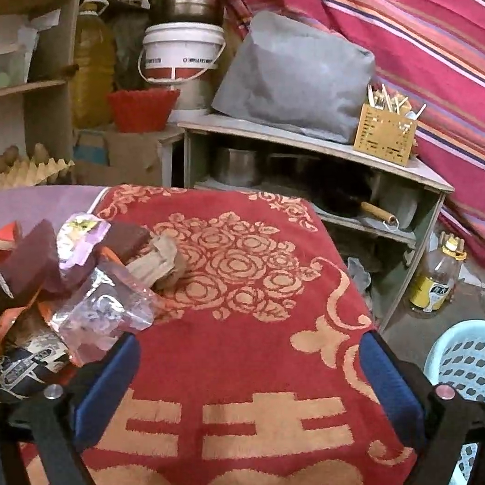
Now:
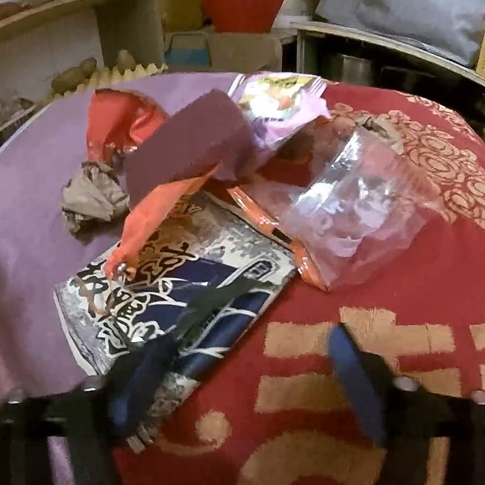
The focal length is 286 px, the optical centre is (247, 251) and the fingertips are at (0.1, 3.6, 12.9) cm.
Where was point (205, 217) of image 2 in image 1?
[29, 321]
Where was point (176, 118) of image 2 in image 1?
[21, 245]
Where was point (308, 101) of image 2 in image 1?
[81, 247]
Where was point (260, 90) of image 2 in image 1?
[65, 233]
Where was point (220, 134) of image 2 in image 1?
[41, 264]
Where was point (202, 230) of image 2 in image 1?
[26, 330]
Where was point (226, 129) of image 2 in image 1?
[44, 260]
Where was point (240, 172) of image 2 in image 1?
[61, 288]
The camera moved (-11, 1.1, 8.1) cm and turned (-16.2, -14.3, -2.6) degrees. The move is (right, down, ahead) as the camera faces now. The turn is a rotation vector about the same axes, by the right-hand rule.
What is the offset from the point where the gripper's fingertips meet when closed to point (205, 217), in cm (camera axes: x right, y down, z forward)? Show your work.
Same point in image 1: (29, 321)
Lens distortion: too large to triangulate
Depth by eye ≈ 14.7 cm
Right of the camera = (x − centre x) × depth ÷ focal length = (205 − 247) × 14.7 ÷ 286 = -2.2 cm
Down from the camera = (y − centre y) × depth ÷ focal length = (217 − 251) × 14.7 ÷ 286 = -1.7 cm
Offset = (right, down, depth) − fingertips = (-2.2, -1.7, 14.7) − (0.1, 3.6, 12.9) = (-2.3, -5.3, 1.8) cm
Would the fingertips close on that exact spot? no
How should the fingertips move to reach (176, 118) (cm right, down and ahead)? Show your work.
Same point in image 1: (21, 245)
Lens distortion: too large to triangulate
Depth by eye ≈ 15.9 cm
Right of the camera ≈ -4.4 cm
Down from the camera ≈ -8.2 cm
Offset = (right, down, depth) − fingertips = (-4.4, -8.2, 15.9) − (0.1, 3.6, 12.9) = (-4.5, -11.8, 3.0) cm
Would the fingertips close on that exact spot? no
